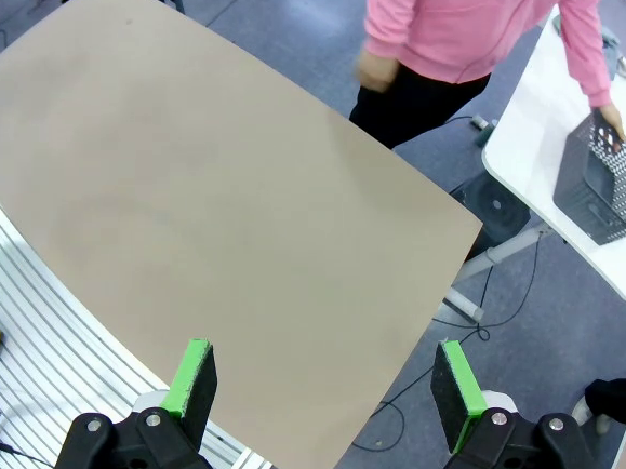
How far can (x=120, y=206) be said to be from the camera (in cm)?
63.8

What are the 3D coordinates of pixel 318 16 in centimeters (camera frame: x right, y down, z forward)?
(2.3, -131.1, 210.9)

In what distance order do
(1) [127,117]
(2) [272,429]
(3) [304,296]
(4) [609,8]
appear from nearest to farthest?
1. (2) [272,429]
2. (3) [304,296]
3. (1) [127,117]
4. (4) [609,8]

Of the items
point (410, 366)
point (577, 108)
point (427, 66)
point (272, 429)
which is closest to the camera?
point (272, 429)

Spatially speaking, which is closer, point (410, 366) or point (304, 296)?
point (304, 296)

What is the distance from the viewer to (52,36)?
2.443 ft

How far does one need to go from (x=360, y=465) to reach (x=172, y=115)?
1414 millimetres

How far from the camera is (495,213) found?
1.332 m

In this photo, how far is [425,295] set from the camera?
0.680m

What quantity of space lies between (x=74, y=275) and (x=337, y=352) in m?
0.468

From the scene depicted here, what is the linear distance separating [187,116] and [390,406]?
4.353ft

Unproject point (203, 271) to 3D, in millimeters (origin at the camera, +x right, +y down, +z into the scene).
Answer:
(-180, 61, 628)

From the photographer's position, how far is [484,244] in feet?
4.430

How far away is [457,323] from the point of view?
5.326 feet

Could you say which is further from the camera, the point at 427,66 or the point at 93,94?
the point at 427,66

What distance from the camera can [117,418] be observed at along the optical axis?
0.635m

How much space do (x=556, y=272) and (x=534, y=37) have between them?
1998 mm

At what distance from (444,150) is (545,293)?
0.906 m

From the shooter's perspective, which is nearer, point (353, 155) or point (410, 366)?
point (353, 155)

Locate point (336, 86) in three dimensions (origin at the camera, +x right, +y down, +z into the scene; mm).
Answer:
(119, -766, 1934)

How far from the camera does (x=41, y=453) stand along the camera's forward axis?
1.874 ft

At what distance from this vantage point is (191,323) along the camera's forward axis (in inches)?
23.46

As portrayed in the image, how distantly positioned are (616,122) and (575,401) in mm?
1521
